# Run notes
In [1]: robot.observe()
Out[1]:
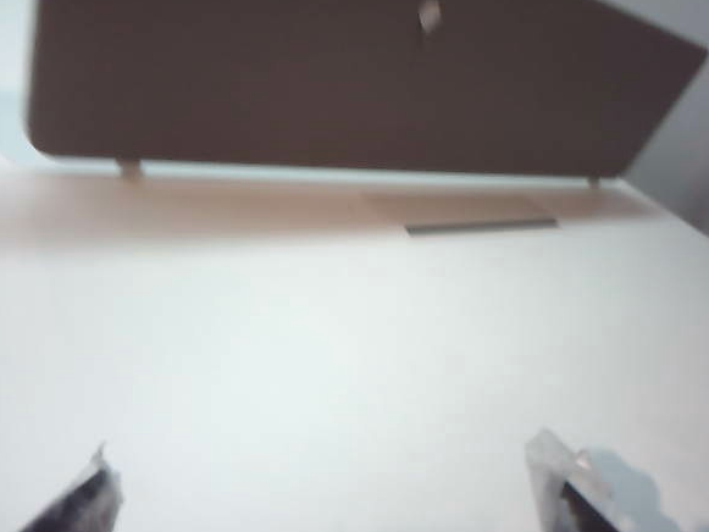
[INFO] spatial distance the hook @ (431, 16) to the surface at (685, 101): 86.2 centimeters
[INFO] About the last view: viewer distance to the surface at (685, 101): 123.2 centimeters
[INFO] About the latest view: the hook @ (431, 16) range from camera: 67.5 centimeters
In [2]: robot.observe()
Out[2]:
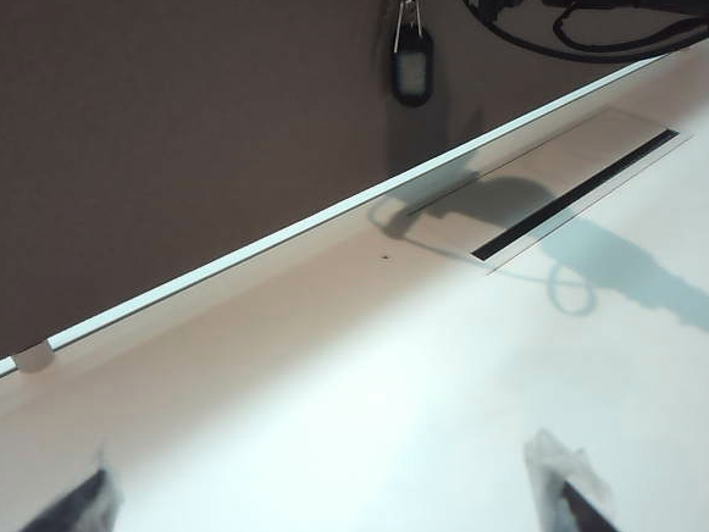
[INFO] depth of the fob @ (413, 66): 47.7 centimeters
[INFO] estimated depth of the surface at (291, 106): 41.8 centimeters
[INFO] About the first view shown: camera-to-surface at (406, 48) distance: 68.4 centimeters
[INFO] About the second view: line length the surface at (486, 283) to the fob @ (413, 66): 19.7 centimeters
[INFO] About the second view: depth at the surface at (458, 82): 53.4 centimeters
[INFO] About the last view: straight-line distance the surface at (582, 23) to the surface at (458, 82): 21.3 centimeters
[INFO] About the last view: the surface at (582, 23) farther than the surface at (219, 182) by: 22.1 centimeters
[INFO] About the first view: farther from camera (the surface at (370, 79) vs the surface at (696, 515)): The surface at (370, 79)
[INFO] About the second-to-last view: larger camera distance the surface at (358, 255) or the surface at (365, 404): The surface at (358, 255)
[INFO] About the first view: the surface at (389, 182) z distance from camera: 88.8 centimeters
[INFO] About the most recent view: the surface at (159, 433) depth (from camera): 34.9 centimeters
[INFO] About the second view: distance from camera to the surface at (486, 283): 45.0 centimeters
